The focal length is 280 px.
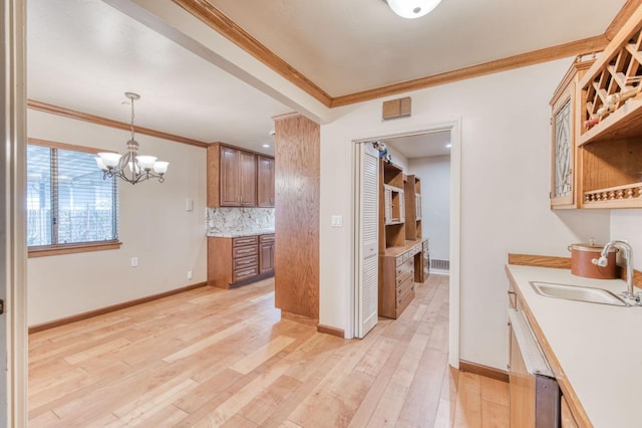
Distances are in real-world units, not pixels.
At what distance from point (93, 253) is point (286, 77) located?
3157mm

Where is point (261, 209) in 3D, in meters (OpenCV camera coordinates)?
(-1.27, -0.10, 6.04)

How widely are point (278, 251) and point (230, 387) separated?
1.53 metres

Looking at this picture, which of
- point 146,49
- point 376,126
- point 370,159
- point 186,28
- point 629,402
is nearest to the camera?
point 629,402

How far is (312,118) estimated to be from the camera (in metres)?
2.69

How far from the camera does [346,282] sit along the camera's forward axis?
9.16 ft

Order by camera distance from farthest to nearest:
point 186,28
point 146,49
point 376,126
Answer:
1. point 376,126
2. point 146,49
3. point 186,28

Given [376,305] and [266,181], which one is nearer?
[376,305]

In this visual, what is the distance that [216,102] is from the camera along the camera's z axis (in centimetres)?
295

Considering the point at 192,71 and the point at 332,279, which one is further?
the point at 332,279

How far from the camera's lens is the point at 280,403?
189 centimetres

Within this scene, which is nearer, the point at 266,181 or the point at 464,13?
the point at 464,13

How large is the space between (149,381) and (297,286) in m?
1.56

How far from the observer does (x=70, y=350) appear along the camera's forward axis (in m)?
2.62

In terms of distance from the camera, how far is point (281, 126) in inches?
130

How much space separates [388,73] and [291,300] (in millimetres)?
2510

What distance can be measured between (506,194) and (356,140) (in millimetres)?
1323

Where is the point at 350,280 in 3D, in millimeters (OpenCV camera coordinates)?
(291, 655, 2791)

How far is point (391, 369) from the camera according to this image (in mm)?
2295

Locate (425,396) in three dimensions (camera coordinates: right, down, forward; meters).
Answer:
(0.72, 1.25, 1.95)

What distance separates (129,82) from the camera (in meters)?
2.48

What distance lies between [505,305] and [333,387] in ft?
4.57

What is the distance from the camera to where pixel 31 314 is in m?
2.94
